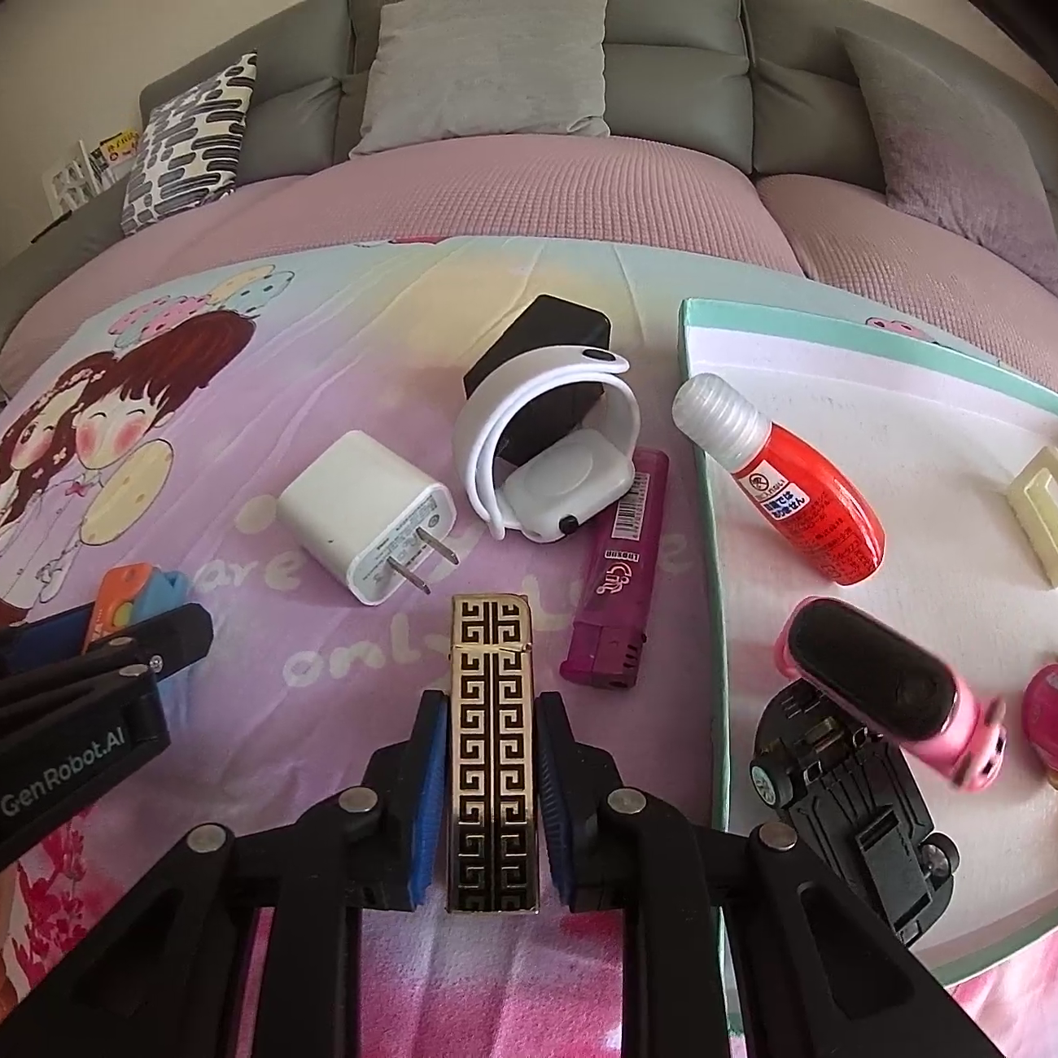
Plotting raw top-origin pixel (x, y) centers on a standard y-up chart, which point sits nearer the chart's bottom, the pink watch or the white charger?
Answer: the white charger
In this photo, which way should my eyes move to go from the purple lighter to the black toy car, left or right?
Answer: right
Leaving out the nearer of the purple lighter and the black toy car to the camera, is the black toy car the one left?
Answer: no
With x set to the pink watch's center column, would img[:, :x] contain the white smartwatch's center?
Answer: yes
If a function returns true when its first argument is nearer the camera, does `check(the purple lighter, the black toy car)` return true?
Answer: no
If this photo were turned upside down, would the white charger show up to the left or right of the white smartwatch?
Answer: right
